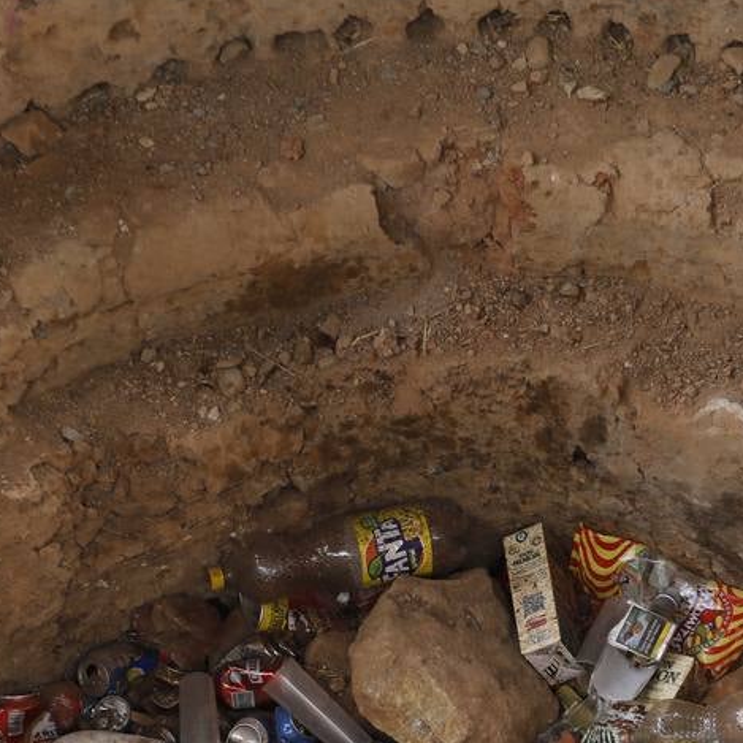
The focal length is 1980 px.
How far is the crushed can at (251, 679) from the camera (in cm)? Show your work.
Edge pixels: (216, 667), (280, 667)
Actual size ≈ 17.1 cm
Apparent size = 280 - 216 = 64 px
Depth = focal length × actual size / apparent size = 1980 × 17.1 / 64 = 529.0 cm
